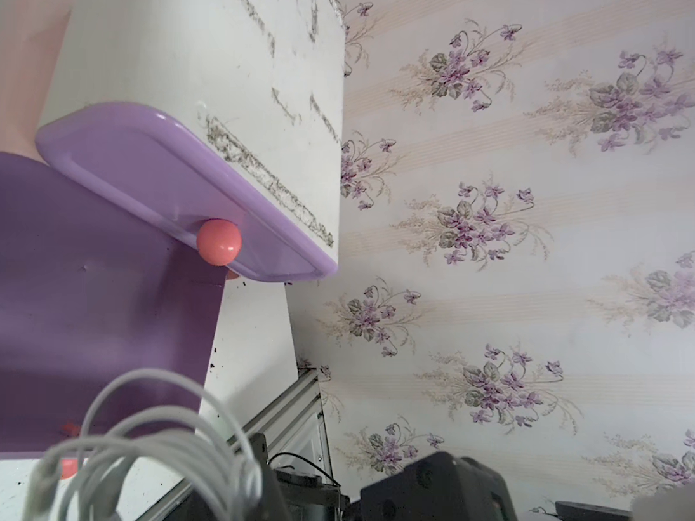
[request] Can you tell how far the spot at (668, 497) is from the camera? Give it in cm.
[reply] 9.8
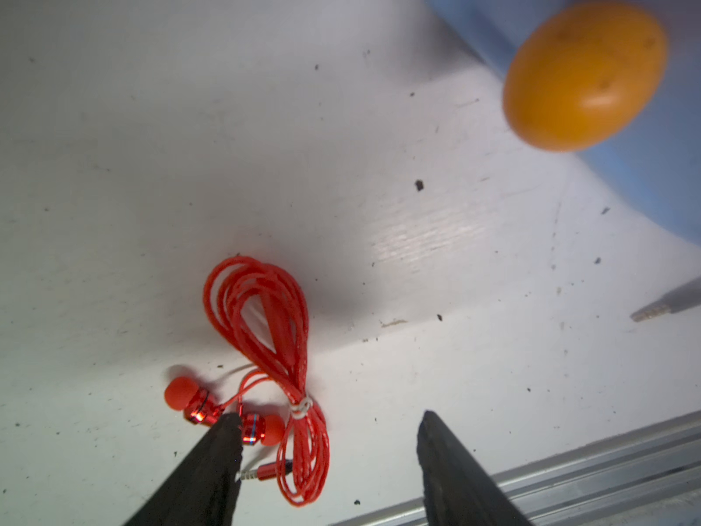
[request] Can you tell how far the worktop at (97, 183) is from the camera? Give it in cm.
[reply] 8.3
